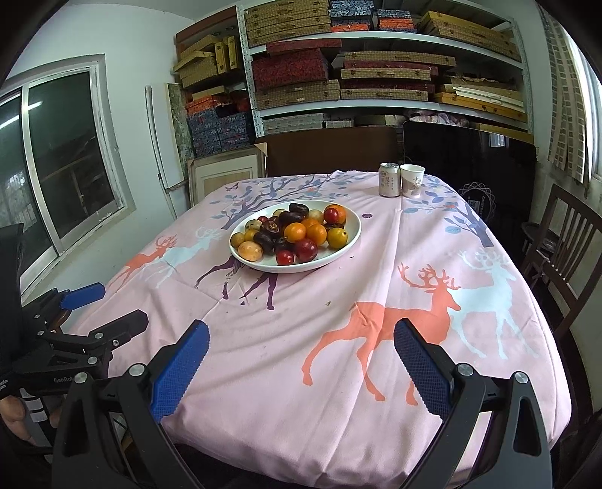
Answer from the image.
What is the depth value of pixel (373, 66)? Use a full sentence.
Seen from the camera, pixel (373, 66) lies at a depth of 38.2 inches.
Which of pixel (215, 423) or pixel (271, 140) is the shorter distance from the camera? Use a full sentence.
From the camera's viewpoint, the closer of pixel (215, 423) and pixel (271, 140) is pixel (215, 423).
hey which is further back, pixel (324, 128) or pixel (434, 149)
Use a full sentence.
In this photo, of pixel (324, 128) and pixel (434, 149), the more distant one is pixel (324, 128).
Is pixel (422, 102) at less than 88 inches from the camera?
Yep
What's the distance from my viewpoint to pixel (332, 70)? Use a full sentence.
The range from the camera to pixel (332, 70) is 42.1 inches.
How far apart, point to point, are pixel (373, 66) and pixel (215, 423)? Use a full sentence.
A straight line from pixel (373, 66) to pixel (215, 423) would be 62.6 inches long.
